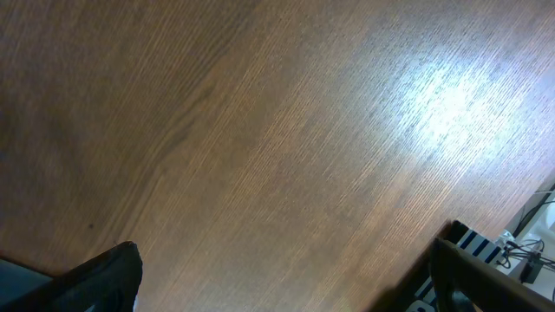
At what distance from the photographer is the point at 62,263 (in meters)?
0.32

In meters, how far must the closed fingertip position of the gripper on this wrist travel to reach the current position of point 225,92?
0.22

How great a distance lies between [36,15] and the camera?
0.836 feet

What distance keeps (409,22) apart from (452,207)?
21.4 centimetres

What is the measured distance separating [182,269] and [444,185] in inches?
12.58

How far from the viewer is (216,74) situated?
27.8 centimetres

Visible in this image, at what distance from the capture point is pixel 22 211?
0.979 ft

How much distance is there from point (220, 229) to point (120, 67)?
19.7cm

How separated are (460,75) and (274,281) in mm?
310

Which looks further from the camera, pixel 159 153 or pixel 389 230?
pixel 389 230

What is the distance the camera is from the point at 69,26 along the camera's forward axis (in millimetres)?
259

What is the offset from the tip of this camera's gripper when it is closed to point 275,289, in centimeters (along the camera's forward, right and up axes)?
(24.7, 0.1, -12.9)

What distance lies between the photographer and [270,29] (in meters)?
0.27

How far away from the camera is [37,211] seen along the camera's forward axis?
0.982ft

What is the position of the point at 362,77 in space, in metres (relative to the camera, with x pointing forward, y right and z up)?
(0.287, 0.089, 0.079)

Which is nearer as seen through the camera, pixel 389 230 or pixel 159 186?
pixel 159 186

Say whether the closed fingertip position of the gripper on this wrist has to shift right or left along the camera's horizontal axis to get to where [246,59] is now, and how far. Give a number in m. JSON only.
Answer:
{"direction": "left", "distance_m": 0.028}

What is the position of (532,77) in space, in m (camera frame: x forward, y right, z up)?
(0.298, 0.276, 0.083)

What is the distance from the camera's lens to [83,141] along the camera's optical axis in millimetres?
285

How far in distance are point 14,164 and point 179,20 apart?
0.737 ft

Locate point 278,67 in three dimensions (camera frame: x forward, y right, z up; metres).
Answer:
(0.280, 0.004, 0.087)

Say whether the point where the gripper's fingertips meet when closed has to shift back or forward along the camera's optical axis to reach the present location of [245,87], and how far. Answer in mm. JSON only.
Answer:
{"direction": "forward", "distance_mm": 188}

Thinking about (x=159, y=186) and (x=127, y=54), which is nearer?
(x=127, y=54)

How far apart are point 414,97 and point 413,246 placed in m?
0.18

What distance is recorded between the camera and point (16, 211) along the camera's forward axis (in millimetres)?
298
